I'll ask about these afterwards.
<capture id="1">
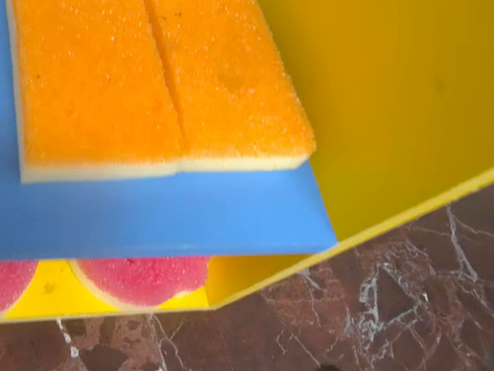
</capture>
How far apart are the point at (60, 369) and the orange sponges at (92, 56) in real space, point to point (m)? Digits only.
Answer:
0.20
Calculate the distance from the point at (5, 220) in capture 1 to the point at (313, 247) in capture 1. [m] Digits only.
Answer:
0.14
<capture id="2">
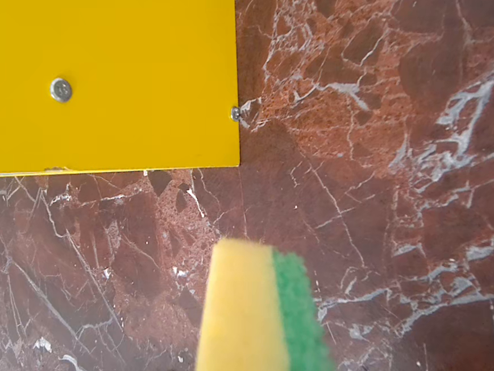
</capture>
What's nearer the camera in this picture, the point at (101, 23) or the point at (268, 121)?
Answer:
point at (101, 23)
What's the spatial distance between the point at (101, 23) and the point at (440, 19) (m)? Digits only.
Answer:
0.18
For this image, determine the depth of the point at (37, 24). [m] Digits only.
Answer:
0.17
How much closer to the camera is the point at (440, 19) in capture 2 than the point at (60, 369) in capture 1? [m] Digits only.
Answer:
0.07
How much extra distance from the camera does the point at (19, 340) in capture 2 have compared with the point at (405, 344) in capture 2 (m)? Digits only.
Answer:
0.32
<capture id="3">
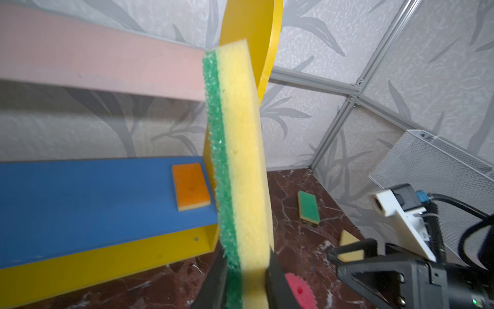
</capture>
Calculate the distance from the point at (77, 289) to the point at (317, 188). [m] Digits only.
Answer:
0.80
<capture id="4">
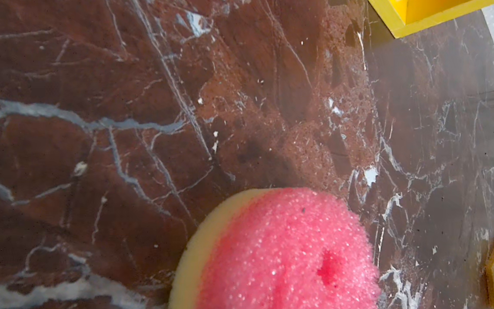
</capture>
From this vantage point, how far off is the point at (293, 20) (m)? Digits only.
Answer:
0.18
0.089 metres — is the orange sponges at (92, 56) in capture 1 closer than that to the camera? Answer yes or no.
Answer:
No
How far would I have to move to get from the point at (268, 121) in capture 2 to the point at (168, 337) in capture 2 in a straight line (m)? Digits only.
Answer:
0.21
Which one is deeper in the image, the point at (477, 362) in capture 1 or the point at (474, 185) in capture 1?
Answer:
point at (477, 362) in capture 1
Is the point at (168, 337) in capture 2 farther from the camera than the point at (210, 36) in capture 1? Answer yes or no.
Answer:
Yes
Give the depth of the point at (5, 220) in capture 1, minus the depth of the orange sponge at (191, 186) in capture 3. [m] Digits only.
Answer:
-0.24
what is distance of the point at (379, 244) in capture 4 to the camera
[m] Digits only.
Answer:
0.24
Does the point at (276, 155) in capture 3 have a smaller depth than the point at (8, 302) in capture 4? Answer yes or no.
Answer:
No
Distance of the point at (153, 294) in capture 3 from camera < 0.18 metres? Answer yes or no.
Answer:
No
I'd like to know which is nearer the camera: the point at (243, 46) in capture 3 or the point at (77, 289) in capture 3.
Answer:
point at (243, 46) in capture 3
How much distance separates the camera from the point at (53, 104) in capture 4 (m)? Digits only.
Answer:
0.09
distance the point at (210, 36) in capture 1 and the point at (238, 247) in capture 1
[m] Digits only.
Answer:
0.10
